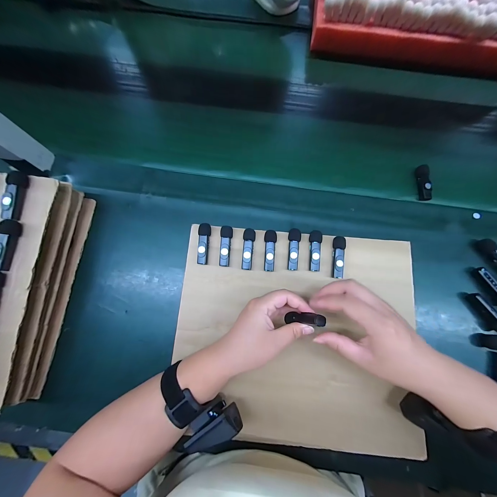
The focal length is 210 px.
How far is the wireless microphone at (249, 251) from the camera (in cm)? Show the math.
Edge pixels: (249, 228), (247, 269)
Actual size across the line of sight: about 6.5 cm
Size in pixels = sqrt((249 - 247)^2 + (269 - 228)^2) = 41 px
Depth = focal length * actual size / size in pixels = 210 * 6.5 / 41 = 33.3 cm
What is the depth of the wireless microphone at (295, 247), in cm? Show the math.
Edge pixels: (294, 228), (294, 270)
Actual size across the line of sight: about 6.6 cm
Size in pixels = 270 - 228 = 42 px
Depth = focal length * actual size / size in pixels = 210 * 6.6 / 42 = 33.0 cm
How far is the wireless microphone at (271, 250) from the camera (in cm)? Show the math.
Edge pixels: (270, 229), (270, 271)
Actual size across the line of sight: about 6.5 cm
Size in pixels = 271 - 229 = 42 px
Depth = focal length * actual size / size in pixels = 210 * 6.5 / 42 = 32.5 cm
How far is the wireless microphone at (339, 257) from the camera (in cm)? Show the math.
Edge pixels: (339, 236), (338, 278)
Actual size across the line of sight: about 6.6 cm
Size in pixels = sqrt((339 - 338)^2 + (278 - 236)^2) = 42 px
Depth = focal length * actual size / size in pixels = 210 * 6.6 / 42 = 33.0 cm
